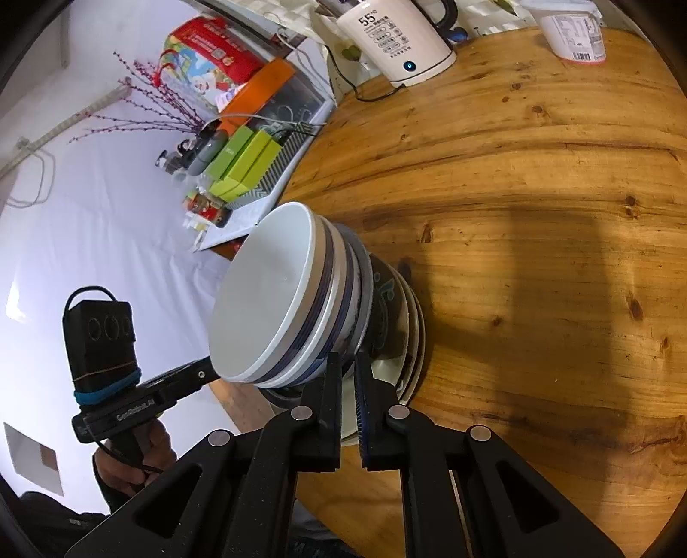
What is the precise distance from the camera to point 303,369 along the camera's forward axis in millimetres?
115

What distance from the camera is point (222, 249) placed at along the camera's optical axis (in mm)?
1102

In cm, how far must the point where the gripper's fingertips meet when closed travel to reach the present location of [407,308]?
5.2

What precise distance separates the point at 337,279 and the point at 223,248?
1137mm

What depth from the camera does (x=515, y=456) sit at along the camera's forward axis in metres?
0.049

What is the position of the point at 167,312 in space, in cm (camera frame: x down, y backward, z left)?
(9.1, -97.6, 77.1)

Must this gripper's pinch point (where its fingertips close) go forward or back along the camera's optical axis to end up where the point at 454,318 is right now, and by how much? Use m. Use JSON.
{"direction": "forward", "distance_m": 0.033}

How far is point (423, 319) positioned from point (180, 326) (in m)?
1.162

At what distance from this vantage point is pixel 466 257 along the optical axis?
6.78 inches

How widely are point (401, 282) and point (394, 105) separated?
0.346 meters

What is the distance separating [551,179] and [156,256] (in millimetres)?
1239

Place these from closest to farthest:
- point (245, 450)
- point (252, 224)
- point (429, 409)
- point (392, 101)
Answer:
point (245, 450) → point (429, 409) → point (392, 101) → point (252, 224)

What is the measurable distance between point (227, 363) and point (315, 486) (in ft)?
0.421

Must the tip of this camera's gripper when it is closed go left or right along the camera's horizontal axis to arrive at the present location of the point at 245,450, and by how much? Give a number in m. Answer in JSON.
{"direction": "left", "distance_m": 0.029}

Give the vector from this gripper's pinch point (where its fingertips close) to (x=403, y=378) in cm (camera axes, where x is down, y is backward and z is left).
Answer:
(1.3, -1.3, -3.4)

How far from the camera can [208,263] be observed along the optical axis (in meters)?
1.095

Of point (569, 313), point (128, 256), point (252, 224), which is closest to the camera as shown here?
point (569, 313)

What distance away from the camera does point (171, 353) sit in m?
0.990

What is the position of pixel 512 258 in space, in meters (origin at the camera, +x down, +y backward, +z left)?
(-0.022, -0.147, -0.111)

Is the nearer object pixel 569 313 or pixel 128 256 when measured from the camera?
pixel 569 313

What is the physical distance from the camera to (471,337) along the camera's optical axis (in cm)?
14.9

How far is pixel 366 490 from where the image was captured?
0.146m

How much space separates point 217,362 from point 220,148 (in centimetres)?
60.8

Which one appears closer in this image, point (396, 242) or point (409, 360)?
point (409, 360)

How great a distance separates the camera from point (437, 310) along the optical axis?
17.3cm

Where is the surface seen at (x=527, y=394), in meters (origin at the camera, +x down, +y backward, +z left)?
(0.056, -0.110, -0.101)

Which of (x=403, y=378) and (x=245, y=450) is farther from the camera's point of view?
(x=403, y=378)
